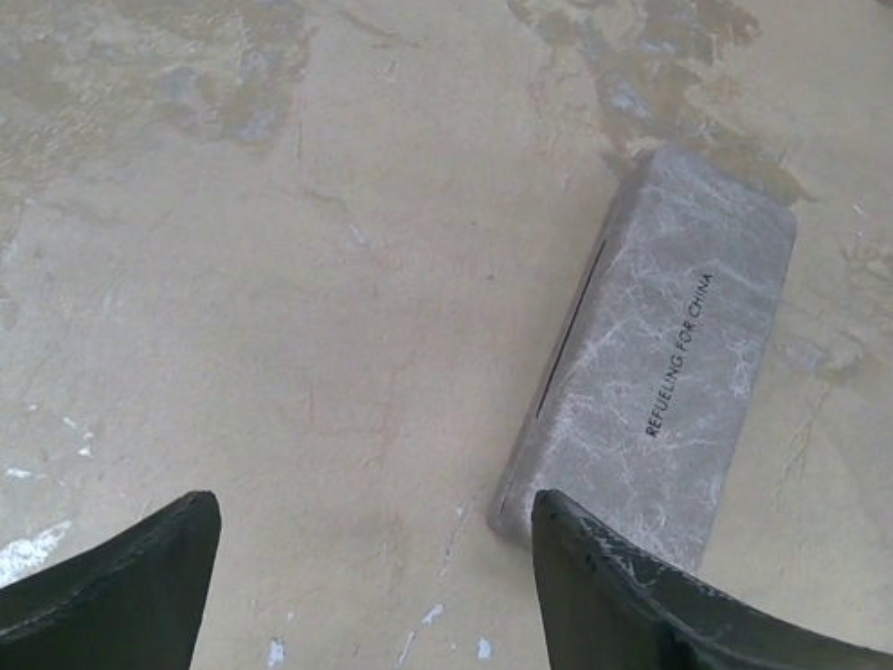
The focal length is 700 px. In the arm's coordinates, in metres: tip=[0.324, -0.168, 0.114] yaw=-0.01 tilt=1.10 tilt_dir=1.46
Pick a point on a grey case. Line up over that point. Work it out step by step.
Grey case: at (638, 411)
Going straight down, the gripper lands at: (328, 533)
Gap right in the image ≈ 0.100 m
Gap up in the image ≈ 0.039 m
Image right, in the arm's axes = (cos(yaw), sin(yaw)) = (cos(-0.01), sin(-0.01)) = (1.000, -0.010)
Image up, in the arm's axes = (-sin(yaw), cos(yaw)) = (0.010, 1.000)
Move = gap right · image right + gap up · image up = 0.100 · (1.000, -0.010) + 0.039 · (0.010, 1.000) = (0.100, 0.038) m
New position = tip + move = (0.324, -0.168) + (0.100, 0.038) = (0.424, -0.130) m
Distance to move = √(0.100² + 0.038²) = 0.107 m
Lined up before moving (within 0.02 m)? 0.107 ≥ 0.02, so no
